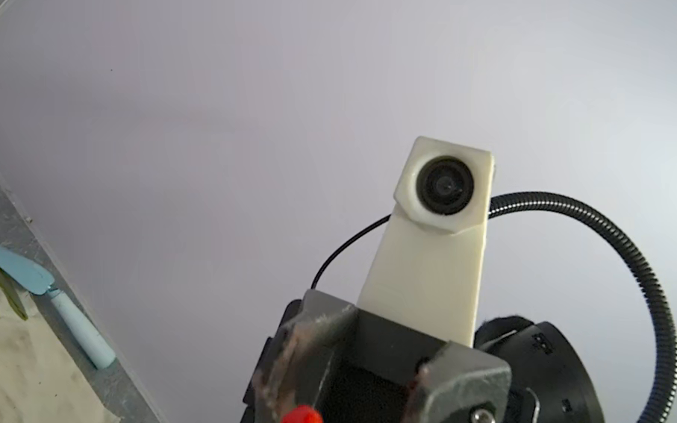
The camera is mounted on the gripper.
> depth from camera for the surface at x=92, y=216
Approx. 0.664 m
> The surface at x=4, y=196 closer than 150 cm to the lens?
Yes
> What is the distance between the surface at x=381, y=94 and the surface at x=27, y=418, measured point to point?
Approx. 0.512 m
